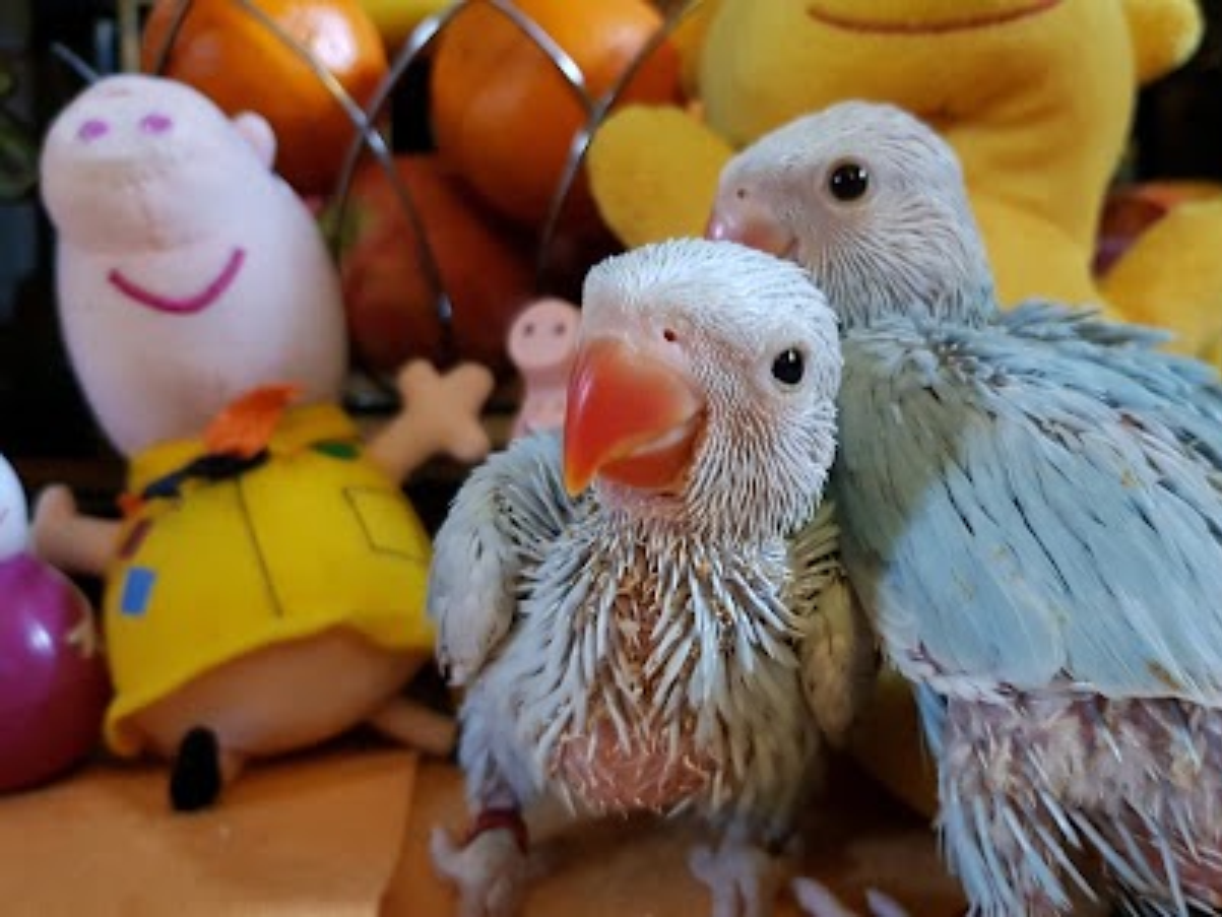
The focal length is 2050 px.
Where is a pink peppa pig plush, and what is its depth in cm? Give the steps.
Pixel: (233, 449)
Edge pixels: (147, 77), (300, 741)
Size in pixels = √((300 − 147)² + (741 − 77)²) = 681 px
Physical size ≈ 15.0 cm
Depth = focal length × physical size / size in pixels = 2050 × 15.0 / 681 = 45.2 cm
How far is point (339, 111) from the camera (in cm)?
51.4
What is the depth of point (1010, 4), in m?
0.46
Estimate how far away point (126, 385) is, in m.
0.46
